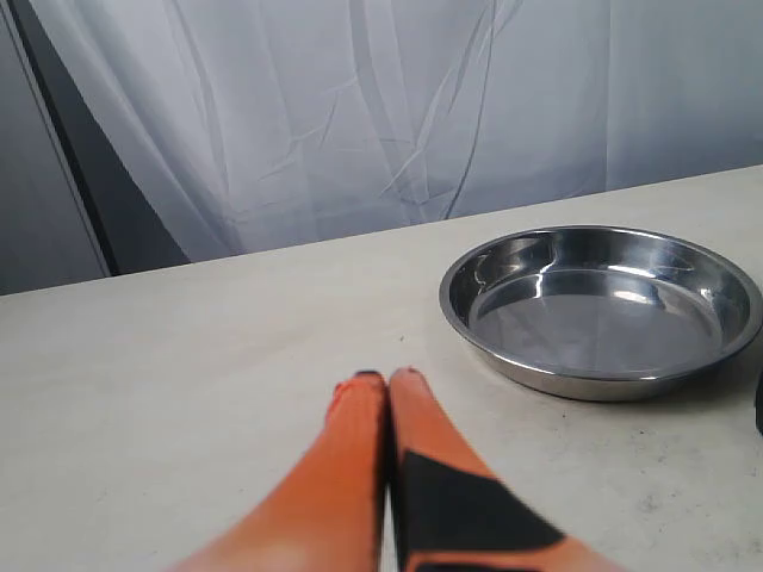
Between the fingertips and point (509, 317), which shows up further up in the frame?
point (509, 317)

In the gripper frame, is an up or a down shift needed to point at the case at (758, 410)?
down

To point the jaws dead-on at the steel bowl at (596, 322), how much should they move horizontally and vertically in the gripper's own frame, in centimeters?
18.3 centimeters to the right / 15.4 centimeters down

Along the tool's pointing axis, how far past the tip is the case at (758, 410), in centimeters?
21.8 centimeters

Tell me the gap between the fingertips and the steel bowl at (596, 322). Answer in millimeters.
423 millimeters

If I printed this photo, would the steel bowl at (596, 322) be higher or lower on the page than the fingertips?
higher

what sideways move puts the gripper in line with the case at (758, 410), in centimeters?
23.9 centimeters to the right

